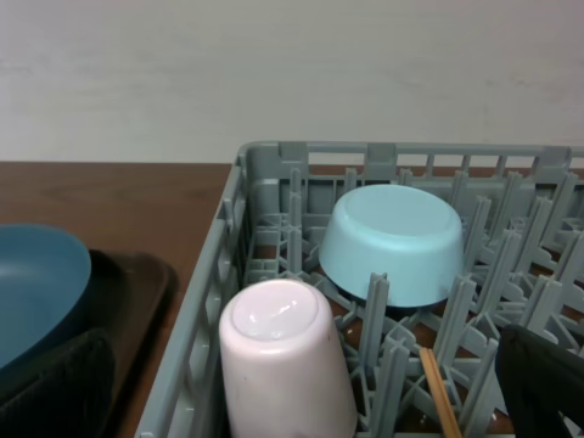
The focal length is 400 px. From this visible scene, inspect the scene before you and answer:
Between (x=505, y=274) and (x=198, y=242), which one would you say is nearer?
(x=505, y=274)

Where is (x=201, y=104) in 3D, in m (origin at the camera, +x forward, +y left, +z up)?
(0.569, 0.130, 0.166)

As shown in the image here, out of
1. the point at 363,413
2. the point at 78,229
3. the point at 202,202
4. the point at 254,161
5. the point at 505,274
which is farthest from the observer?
the point at 202,202

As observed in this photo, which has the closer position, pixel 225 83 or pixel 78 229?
pixel 78 229

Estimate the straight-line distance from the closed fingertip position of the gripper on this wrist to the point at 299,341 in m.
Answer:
0.086

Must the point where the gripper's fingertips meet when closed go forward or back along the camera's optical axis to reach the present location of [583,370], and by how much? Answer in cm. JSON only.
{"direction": "back", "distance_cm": 2.1}

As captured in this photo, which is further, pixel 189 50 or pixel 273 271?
pixel 189 50

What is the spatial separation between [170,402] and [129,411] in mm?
124

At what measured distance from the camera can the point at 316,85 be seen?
0.552 meters

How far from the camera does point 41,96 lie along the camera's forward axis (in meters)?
0.567

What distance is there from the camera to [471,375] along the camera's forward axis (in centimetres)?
26.8

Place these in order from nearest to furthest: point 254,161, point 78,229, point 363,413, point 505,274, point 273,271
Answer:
point 363,413
point 505,274
point 273,271
point 254,161
point 78,229

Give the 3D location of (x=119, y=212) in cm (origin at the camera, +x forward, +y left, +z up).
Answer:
(48.8, 21.2, 0.8)

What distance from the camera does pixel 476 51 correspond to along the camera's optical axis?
52.6 centimetres

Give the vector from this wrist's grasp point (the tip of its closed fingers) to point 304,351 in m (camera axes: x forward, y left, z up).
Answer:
(0.083, -0.005, -0.025)

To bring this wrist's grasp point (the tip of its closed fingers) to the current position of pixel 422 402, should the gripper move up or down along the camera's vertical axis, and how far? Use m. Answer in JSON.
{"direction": "down", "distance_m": 0.079}

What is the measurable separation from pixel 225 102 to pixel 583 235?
0.455 meters

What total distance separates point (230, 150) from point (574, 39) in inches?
19.54

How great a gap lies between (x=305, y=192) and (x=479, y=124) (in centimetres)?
32.0

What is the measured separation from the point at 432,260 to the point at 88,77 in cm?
52.7

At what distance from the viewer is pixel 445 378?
0.849 feet

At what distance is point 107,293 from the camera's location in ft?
1.173

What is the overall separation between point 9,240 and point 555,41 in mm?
681

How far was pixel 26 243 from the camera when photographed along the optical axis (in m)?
0.361

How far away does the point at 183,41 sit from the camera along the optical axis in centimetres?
52.7

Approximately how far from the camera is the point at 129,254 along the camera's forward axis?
1.320 feet

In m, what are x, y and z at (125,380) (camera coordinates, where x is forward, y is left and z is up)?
(0.281, 0.118, -0.115)
